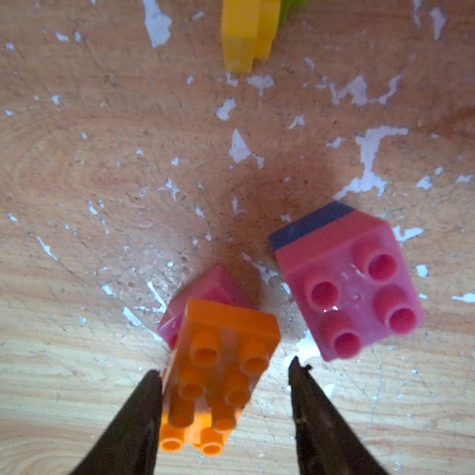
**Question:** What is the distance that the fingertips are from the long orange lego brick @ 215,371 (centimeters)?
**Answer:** I'd put it at 1.4 centimeters.

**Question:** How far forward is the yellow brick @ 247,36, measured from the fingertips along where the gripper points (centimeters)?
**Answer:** Roughly 2.1 centimeters ahead of the tips.

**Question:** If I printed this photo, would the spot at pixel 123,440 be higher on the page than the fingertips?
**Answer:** No.

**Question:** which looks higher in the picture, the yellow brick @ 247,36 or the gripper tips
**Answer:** In the picture, the yellow brick @ 247,36 appears higher than the gripper tips.

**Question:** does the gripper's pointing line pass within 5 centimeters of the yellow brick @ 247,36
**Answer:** no

